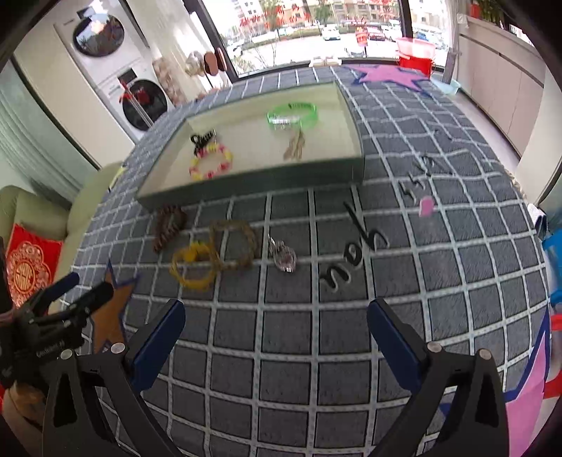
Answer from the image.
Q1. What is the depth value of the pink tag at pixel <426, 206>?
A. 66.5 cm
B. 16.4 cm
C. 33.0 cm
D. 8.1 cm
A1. B.

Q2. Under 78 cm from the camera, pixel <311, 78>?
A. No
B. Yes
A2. B.

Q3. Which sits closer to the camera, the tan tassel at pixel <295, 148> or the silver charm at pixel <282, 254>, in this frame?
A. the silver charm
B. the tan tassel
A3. A.

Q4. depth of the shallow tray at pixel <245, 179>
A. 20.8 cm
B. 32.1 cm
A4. A.

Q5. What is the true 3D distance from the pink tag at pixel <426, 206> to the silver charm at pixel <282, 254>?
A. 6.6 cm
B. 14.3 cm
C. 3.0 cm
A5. B.

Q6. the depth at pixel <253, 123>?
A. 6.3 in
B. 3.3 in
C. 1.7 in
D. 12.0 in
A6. D.

